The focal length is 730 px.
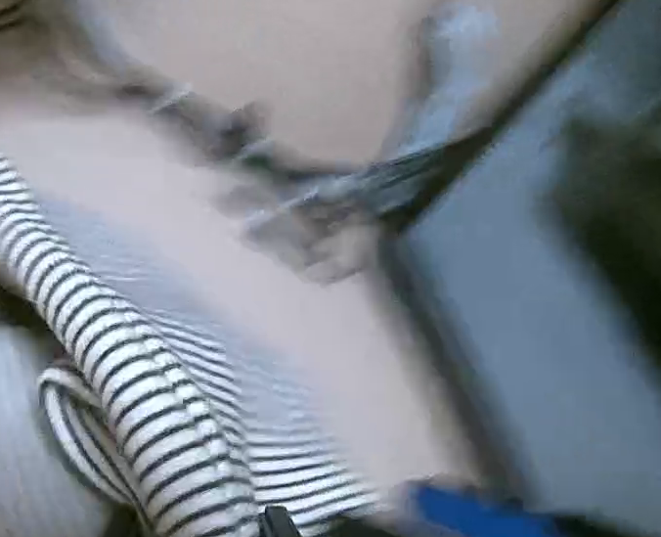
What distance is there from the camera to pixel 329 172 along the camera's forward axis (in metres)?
0.553

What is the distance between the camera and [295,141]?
559 millimetres

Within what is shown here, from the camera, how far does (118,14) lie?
17.84 inches

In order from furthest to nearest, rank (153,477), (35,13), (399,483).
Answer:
(35,13), (399,483), (153,477)

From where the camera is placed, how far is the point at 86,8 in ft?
1.380

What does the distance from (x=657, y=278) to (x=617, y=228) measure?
44 mm

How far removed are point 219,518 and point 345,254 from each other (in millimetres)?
414

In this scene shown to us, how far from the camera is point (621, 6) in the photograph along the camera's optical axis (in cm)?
45.6

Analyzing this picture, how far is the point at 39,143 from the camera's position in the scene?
36.9 cm

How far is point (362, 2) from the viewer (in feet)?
1.657

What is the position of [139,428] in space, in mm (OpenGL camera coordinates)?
(-34, -29, -126)

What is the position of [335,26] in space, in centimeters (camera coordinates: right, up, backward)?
(0.8, 17.5, -51.0)

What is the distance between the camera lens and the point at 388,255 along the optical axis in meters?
0.549

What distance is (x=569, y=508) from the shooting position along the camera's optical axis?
0.367 meters

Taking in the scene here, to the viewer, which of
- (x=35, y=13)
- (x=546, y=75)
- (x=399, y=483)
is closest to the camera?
(x=399, y=483)

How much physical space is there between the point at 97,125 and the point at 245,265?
0.127m

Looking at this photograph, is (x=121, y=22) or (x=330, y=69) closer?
(x=121, y=22)

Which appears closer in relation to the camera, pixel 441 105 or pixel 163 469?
pixel 163 469

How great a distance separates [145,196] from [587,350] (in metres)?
0.268

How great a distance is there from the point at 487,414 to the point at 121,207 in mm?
246

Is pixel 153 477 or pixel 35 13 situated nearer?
pixel 153 477

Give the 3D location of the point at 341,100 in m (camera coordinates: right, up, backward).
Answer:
(0.011, 0.129, -0.550)

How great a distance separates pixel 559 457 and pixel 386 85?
30.7cm
